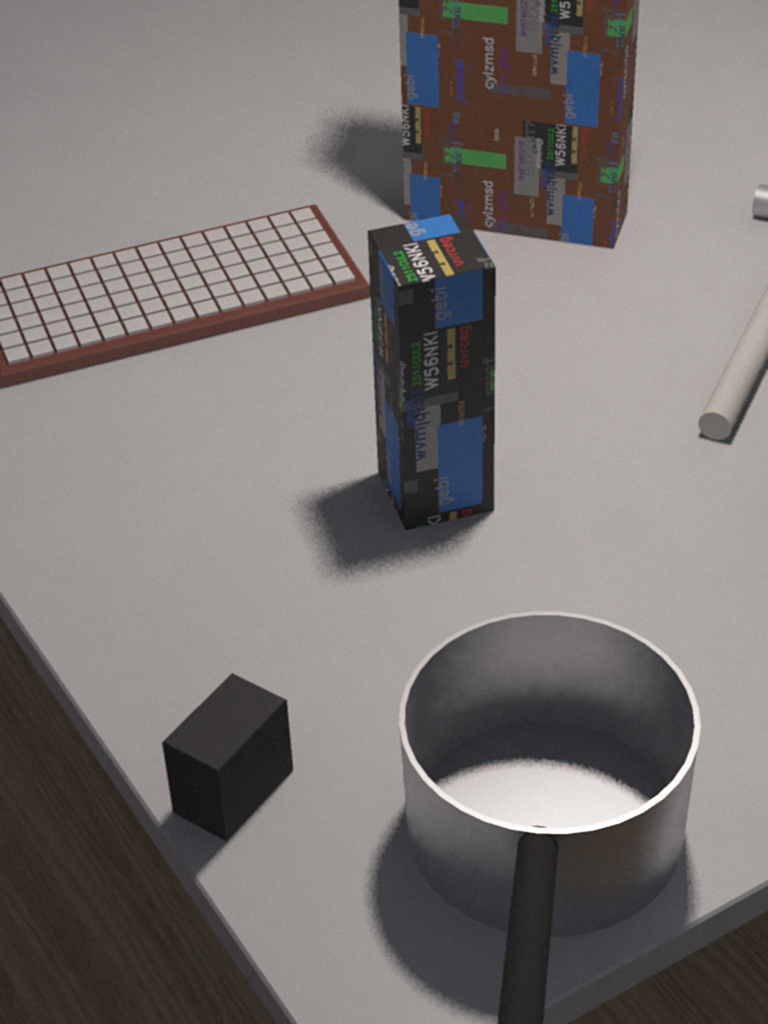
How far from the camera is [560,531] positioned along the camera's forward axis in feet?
4.583

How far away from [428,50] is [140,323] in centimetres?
31.3

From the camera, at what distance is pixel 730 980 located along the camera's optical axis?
7.278ft

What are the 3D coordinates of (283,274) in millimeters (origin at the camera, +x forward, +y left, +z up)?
(1612, 81, 190)

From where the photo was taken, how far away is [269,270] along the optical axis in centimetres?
161.9

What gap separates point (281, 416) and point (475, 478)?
18.6cm

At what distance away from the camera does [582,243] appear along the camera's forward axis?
165.9 centimetres

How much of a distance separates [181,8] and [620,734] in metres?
1.045

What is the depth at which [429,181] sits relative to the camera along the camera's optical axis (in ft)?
5.456

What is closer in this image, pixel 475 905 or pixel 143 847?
pixel 475 905

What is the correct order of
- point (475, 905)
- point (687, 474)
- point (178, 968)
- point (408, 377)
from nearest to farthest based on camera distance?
1. point (475, 905)
2. point (408, 377)
3. point (687, 474)
4. point (178, 968)

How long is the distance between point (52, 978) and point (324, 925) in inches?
46.55

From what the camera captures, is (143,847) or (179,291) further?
(143,847)

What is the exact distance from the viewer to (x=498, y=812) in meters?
1.205

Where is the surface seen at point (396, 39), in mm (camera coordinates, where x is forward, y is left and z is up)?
(1932, -12, 454)

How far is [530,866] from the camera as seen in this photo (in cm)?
105.3

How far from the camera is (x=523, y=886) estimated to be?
1042 mm
